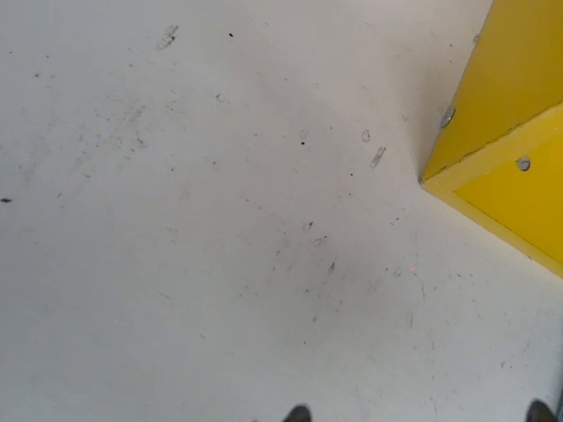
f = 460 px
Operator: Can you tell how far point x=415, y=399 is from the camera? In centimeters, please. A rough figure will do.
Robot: approximately 19 cm
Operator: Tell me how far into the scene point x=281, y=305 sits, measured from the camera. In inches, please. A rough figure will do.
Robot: approximately 8 in
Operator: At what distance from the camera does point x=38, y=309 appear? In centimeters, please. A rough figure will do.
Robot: approximately 18 cm
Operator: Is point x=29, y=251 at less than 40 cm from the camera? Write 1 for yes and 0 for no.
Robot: 1
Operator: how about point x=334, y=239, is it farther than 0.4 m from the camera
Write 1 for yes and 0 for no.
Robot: 0
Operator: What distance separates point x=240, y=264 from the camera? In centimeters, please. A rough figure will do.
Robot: approximately 19 cm
